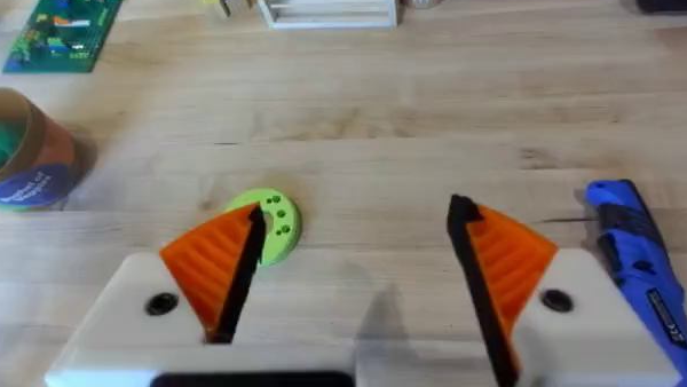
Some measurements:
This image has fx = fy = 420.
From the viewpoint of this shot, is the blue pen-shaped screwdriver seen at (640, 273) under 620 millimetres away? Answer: yep
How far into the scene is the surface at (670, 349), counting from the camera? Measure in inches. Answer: 13.9 inches
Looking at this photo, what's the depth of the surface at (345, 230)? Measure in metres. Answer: 0.475 metres
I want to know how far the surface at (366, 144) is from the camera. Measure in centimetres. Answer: 51.2 centimetres
